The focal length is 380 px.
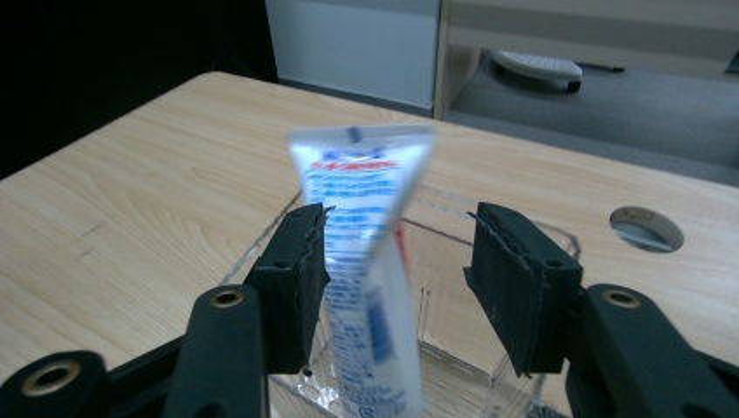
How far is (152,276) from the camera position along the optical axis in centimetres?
27.4

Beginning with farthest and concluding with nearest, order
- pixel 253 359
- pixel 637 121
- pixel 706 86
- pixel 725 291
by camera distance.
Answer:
1. pixel 706 86
2. pixel 637 121
3. pixel 725 291
4. pixel 253 359

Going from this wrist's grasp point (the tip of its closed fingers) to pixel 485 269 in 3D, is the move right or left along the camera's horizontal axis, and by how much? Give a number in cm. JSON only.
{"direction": "right", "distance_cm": 2.1}

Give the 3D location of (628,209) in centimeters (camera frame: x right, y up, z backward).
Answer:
(21.3, 0.0, -30.7)

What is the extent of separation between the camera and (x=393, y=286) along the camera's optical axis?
0.145m

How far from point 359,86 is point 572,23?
0.715 m

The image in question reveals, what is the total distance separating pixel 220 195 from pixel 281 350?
0.285m

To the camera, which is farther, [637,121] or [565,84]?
[565,84]

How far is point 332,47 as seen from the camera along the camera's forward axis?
137.5 centimetres

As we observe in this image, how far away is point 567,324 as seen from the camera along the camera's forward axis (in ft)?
0.239

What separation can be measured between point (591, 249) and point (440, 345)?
5.55 inches

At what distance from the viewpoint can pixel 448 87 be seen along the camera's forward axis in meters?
1.397

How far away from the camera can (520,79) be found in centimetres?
172.0

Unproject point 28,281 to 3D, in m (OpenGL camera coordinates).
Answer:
(-0.248, -0.052, -0.275)

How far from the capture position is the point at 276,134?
40.4 centimetres

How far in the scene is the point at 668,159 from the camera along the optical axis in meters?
1.273

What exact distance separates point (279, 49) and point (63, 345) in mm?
1433

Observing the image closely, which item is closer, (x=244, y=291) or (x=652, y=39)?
(x=244, y=291)

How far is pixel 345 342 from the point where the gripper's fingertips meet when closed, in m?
0.055

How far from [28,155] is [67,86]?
16.1cm

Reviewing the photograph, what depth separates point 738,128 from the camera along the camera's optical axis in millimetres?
1394

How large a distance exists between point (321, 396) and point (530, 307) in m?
0.163

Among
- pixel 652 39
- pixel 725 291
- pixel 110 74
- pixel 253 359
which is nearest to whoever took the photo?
pixel 253 359

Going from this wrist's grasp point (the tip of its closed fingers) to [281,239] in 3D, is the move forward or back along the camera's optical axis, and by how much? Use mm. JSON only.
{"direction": "back", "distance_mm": 27}

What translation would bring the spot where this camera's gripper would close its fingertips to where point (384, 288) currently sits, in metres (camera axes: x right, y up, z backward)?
(-0.003, -0.021, -0.029)

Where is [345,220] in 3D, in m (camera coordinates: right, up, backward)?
(-0.008, -0.004, -0.137)

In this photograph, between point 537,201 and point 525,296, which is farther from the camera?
point 537,201
